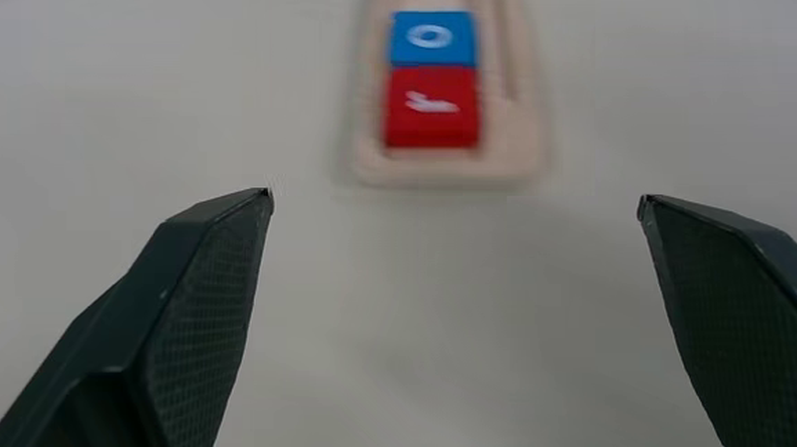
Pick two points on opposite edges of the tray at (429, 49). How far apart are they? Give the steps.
True size: about 6.8 cm
Edge pixels: (361, 49), (533, 49)
Size in the image = 533 - 361 = 172 px
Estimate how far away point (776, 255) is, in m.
0.069
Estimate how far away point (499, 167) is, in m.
0.180
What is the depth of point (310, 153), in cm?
18.6
